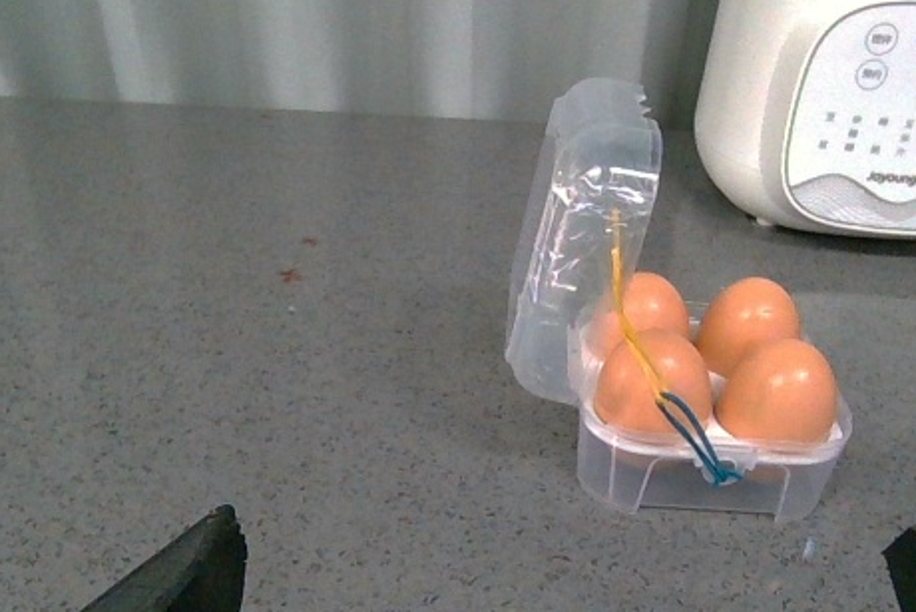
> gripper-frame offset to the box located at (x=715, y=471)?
right: 68mm, down: 101mm and forward: 146mm
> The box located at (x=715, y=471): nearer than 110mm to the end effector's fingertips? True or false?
false
